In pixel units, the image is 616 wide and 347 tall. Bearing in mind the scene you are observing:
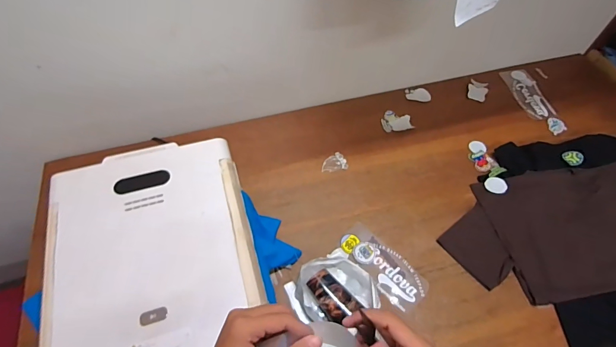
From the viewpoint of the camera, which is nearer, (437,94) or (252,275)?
(252,275)

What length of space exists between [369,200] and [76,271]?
710mm

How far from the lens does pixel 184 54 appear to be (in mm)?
1018

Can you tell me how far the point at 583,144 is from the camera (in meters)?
1.078

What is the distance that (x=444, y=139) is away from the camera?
111.0 cm

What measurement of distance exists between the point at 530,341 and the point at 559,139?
2.244 ft

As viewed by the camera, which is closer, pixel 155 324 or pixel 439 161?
pixel 155 324

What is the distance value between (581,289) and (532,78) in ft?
2.651

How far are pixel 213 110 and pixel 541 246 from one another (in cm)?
106.3

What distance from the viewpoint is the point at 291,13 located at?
105.5cm

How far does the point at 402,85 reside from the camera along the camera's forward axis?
1.252m

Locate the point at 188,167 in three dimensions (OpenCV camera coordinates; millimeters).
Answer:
(-282, -13, 793)

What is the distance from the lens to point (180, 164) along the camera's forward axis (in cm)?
80.0

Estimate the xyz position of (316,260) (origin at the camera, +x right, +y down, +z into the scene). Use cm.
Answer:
(2.0, 21.5, 83.4)

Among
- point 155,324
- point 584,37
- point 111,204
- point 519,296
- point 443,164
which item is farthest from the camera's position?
point 584,37

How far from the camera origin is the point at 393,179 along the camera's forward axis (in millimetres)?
1034

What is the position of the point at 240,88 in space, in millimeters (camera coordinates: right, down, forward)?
(-232, -291, 1149)

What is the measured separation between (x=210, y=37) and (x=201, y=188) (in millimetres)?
514

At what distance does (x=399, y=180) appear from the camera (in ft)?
3.389

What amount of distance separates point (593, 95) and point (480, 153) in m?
0.588

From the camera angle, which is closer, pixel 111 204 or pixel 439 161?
pixel 111 204

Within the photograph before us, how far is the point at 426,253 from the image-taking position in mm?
900

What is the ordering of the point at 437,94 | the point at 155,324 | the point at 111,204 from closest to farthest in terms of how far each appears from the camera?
the point at 155,324 < the point at 111,204 < the point at 437,94
